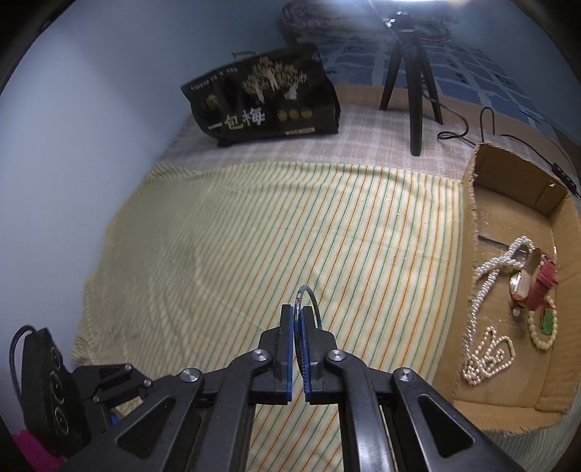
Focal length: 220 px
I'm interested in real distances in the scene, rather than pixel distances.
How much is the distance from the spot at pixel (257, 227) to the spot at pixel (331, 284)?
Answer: about 4.5 inches
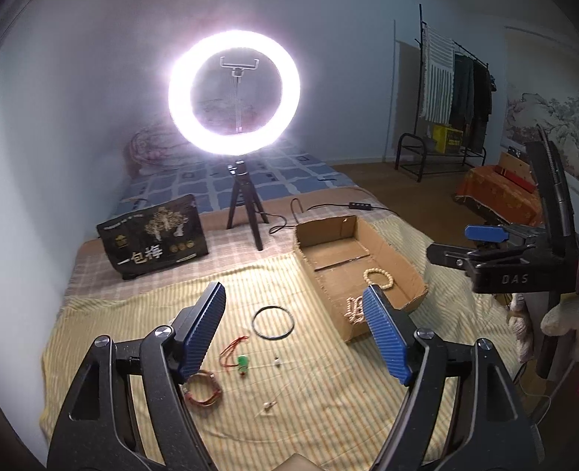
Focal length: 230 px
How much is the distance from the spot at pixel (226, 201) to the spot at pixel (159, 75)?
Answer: about 45.1 inches
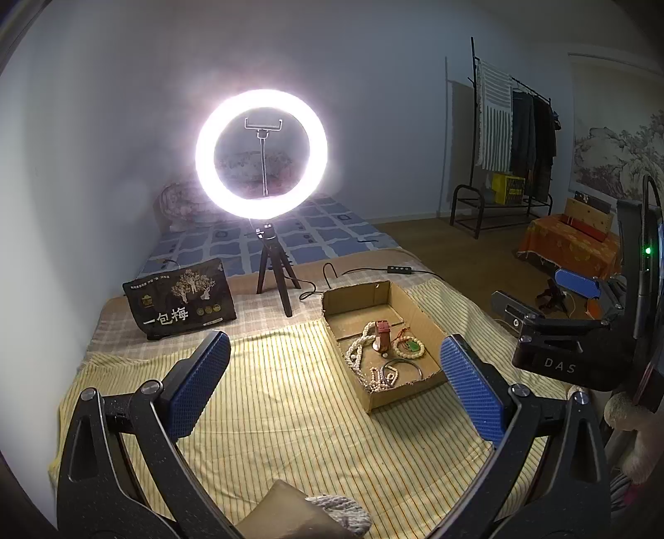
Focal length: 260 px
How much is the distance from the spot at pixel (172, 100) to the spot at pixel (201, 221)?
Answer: about 37.6 inches
